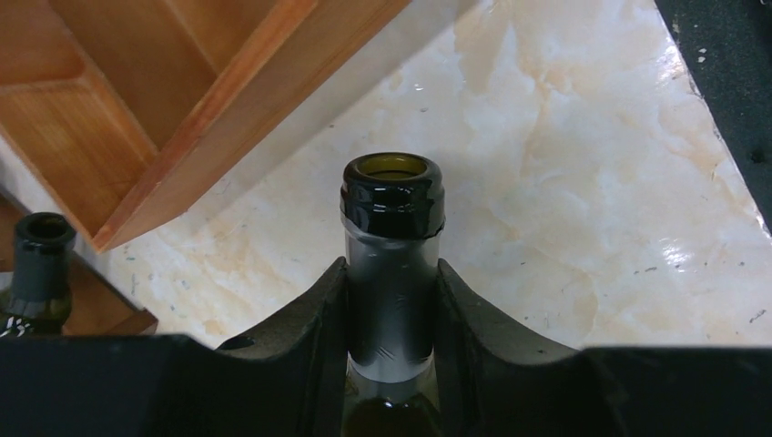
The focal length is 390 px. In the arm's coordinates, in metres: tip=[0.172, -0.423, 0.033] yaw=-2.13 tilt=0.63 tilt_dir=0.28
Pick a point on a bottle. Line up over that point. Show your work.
Bottle: at (392, 191)
Where the gripper would land: (413, 247)
Error right in the picture ≈ 0.015 m (measured in the arm's xy plane; from this camera angle, the point appears left of the landing spot)
Error up in the picture ≈ 0.046 m
Picture right, in the arm's axes = (cos(yaw), sin(yaw)) = (cos(-2.13), sin(-2.13)) = (-0.531, -0.848)
Picture up, in the arm's axes = (-sin(yaw), cos(yaw)) = (0.848, -0.531)
Move = error right · picture right + error up · picture up = 0.015 · (-0.531, -0.848) + 0.046 · (0.848, -0.531) = (0.031, -0.037) m
Goal = tip + move = (0.172, -0.423) + (0.031, -0.037) = (0.203, -0.460) m
Distance to move = √(0.031² + (-0.037)²) = 0.048 m
Lined up to begin with (within 0.02 m)? 0.048 ≥ 0.02, so no
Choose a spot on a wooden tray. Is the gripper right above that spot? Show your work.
Wooden tray: at (151, 84)
Where the gripper would land: (413, 247)
Error right in the picture ≈ -0.087 m
Error up in the picture ≈ 0.064 m
Picture right, in the arm's axes = (cos(yaw), sin(yaw)) = (cos(-2.13), sin(-2.13)) = (-0.531, -0.848)
Picture up, in the arm's axes = (-sin(yaw), cos(yaw)) = (0.848, -0.531)
Move = error right · picture right + error up · picture up = -0.087 · (-0.531, -0.848) + 0.064 · (0.848, -0.531) = (0.100, 0.040) m
Goal = tip + move = (0.172, -0.423) + (0.100, 0.040) = (0.272, -0.383) m
Distance to move = √(0.100² + 0.040²) = 0.108 m
Lined up (within 0.02 m)? 0.108 ≥ 0.02, so no
